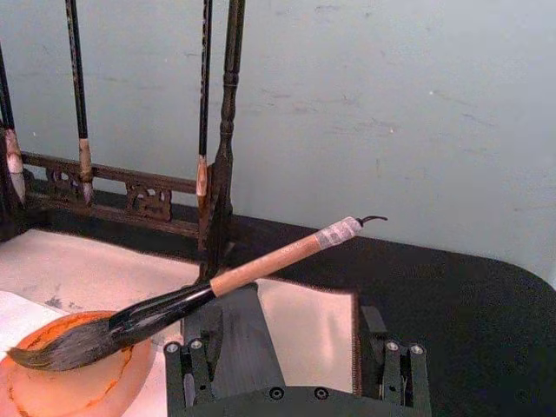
What's the distance from my viewpoint to the spot at pixel x=354, y=314, in inches? Don't use digits. Answer: Thirteen inches.
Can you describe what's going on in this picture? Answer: A large brush with dark bristles and a wooden handle lies at a slant, its tip over a round orange and whitish object. Behind it, thinner brushes hang from a dark carved wooden rack in front of a pale wall. The black jaws of a gripper show at the bottom.
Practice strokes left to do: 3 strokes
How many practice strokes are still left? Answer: There are 3 strokes left to do.
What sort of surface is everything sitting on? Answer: It's a black tabletop, partly covered by a pale mat, next to a light blue-grey wall.
Along the viewing direction, how far away is the brush located at x=261, y=268, in inches? Don't use digits. Answer: Nine inches.
I'm checking: the point located at x=79, y=389 further than 5 inches from the camera? Yes or no? Answer: Yes.
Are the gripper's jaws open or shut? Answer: Open
